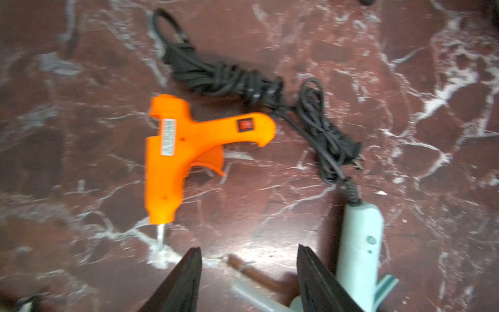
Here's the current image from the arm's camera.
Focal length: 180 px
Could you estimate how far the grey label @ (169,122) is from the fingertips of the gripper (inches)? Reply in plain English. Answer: The separation between the fingertips and the grey label @ (169,122) measures 4.5 inches.
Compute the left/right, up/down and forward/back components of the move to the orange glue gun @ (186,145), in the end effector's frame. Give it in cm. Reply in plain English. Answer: The TCP reaches the orange glue gun @ (186,145) after a tool-frame translation of 5.3 centimetres left, 2.8 centimetres up and 7.2 centimetres forward.
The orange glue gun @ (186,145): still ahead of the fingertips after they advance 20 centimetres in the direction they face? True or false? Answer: false
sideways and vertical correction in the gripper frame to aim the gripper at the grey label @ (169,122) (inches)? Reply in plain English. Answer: In the tool frame, pointing the fingers straight at the grey label @ (169,122) calls for a shift of 2.6 inches left and 1.8 inches up.
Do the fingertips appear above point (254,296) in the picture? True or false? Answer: True.
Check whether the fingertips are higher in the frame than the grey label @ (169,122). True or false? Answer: False.
